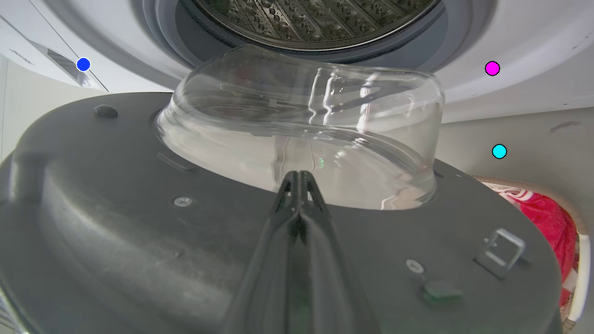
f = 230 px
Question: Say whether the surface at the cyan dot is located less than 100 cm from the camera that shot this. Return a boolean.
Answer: True

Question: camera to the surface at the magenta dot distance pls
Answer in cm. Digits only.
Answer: 26.8

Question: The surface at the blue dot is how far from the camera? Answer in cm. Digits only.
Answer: 28.9

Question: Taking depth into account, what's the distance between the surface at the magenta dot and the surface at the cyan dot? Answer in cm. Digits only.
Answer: 32.2

